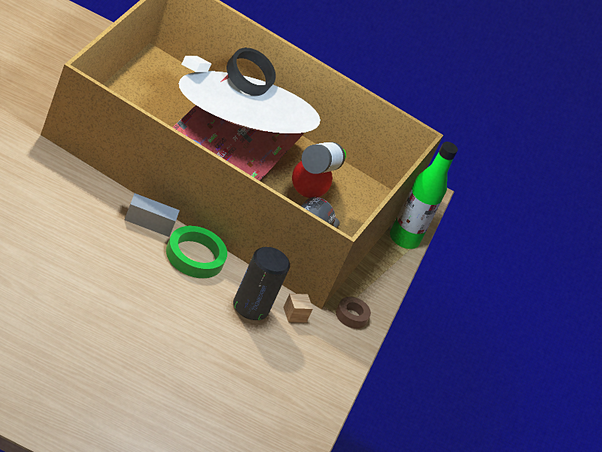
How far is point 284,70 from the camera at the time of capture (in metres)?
4.231

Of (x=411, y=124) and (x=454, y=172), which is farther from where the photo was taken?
(x=454, y=172)

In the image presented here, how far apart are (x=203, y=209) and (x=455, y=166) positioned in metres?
2.008

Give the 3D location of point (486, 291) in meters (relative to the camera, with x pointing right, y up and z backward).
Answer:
(0.459, -0.161, -5.560)

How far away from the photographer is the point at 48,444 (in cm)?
352.3

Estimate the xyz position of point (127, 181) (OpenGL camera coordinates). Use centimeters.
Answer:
(-31.0, 8.0, -400.8)

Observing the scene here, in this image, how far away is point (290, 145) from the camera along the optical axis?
13.660 feet

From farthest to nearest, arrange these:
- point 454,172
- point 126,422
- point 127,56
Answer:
point 454,172 > point 127,56 > point 126,422

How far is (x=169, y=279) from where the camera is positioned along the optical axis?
3885mm

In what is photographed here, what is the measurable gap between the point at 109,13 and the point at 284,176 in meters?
1.810

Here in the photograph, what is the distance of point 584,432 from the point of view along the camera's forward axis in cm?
530.5

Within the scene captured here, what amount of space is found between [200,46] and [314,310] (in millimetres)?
636

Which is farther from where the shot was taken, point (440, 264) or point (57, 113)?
point (440, 264)

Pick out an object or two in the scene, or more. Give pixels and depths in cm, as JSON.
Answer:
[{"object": "block", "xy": [196, 63], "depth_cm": 408.7}]

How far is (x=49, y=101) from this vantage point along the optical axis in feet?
13.520

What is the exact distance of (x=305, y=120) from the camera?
13.407ft

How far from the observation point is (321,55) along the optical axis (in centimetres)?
604.1

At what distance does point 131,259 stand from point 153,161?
0.188 m
